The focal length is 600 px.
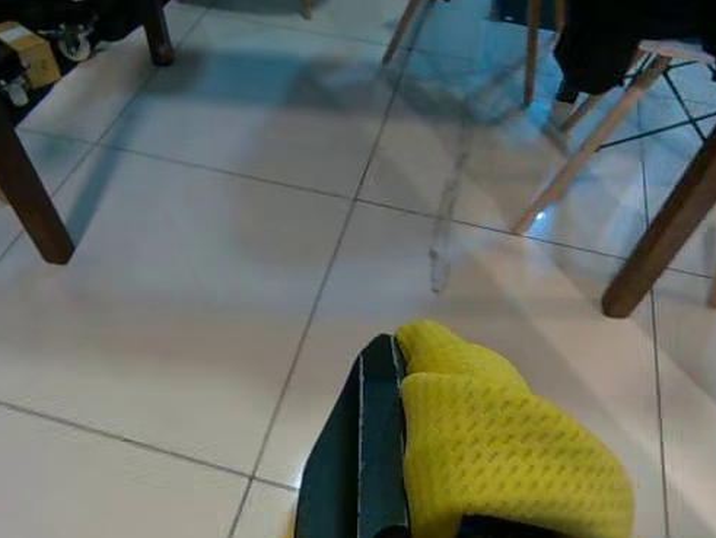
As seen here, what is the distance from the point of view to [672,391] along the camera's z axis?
909 millimetres

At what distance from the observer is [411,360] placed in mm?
96

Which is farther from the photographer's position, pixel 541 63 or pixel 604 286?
pixel 541 63

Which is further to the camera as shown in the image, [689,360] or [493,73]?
[493,73]

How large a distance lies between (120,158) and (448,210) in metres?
0.64

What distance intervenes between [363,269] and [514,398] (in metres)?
0.96

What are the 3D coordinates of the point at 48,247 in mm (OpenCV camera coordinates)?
(-500, -35, 964)

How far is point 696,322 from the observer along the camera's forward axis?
985mm

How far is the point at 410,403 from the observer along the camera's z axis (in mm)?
74

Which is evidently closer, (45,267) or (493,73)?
(45,267)

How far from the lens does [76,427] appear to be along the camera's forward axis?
83.7 centimetres

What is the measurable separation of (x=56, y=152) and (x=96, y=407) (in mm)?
570

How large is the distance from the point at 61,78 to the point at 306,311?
0.82 m

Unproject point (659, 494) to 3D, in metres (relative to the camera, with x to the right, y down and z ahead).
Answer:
(0.418, 0.313, 0.812)

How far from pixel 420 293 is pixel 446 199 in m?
0.23

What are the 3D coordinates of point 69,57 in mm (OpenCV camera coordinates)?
(-635, -465, 1315)

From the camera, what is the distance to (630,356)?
3.090 ft

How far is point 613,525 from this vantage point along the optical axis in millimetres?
63

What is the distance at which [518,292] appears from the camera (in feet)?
3.31

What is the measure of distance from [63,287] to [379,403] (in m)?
1.02

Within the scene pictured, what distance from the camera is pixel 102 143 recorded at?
1.19 m
